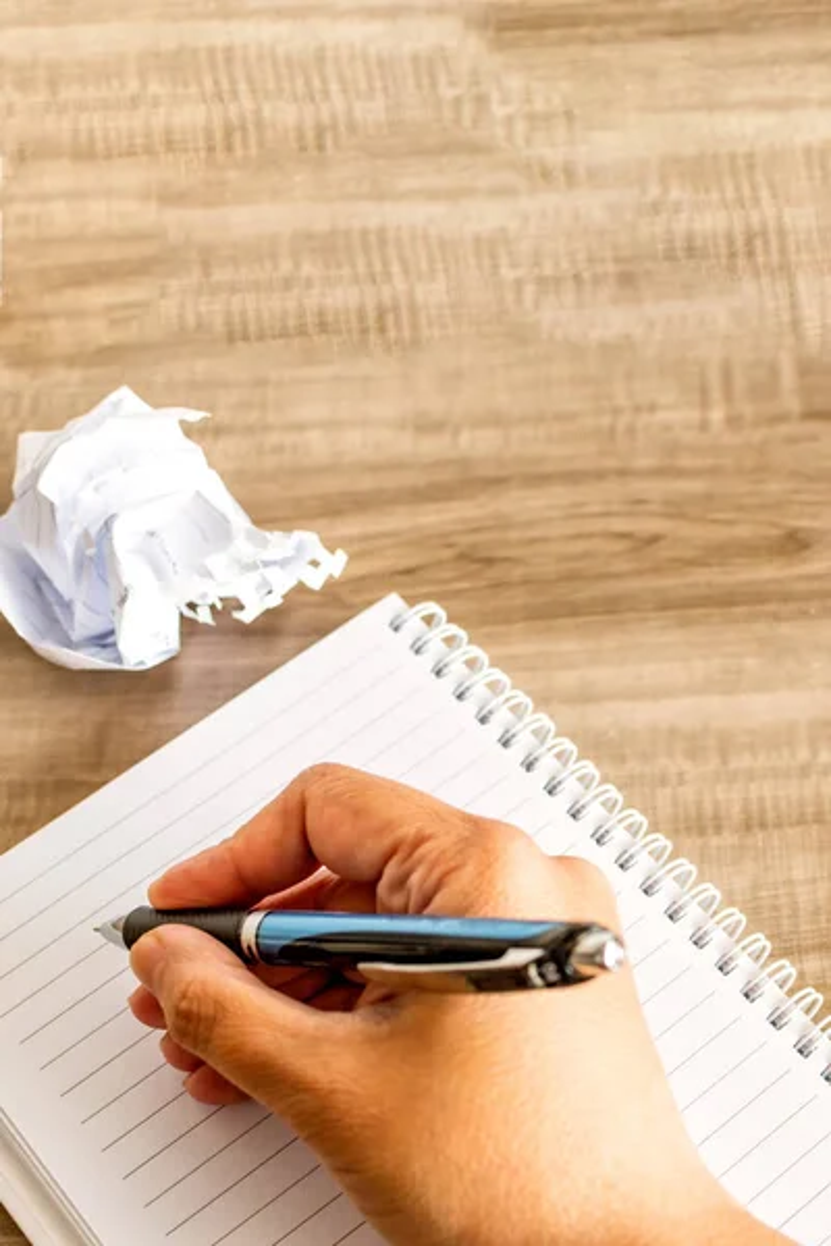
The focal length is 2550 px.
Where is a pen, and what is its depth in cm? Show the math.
Pixel: (399, 945)
Edge pixels: (96, 929), (620, 962)
Size in the image = √((620 − 96)² + (962 − 929)²) = 525 px
Physical size ≈ 13.4 cm
Depth = focal length × physical size / size in the image = 2550 × 13.4 / 525 = 65.1 cm
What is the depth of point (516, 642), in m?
0.85
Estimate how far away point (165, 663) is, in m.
0.84
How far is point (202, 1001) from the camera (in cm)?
68.6
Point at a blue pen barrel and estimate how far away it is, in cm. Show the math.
Pixel: (387, 939)
Edge pixels: (256, 939), (553, 933)
Size in the image = √((553 − 256)² + (939 − 933)²) = 297 px
Physical size ≈ 7.8 cm
Depth = focal length × physical size / size in the image = 2550 × 7.8 / 297 = 67.0 cm
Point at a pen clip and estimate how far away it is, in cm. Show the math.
Pixel: (468, 972)
Edge pixels: (364, 977), (557, 970)
Size in the image = √((557 − 364)² + (977 − 970)²) = 193 px
Physical size ≈ 4.8 cm
Depth = focal length × physical size / size in the image = 2550 × 4.8 / 193 = 63.4 cm
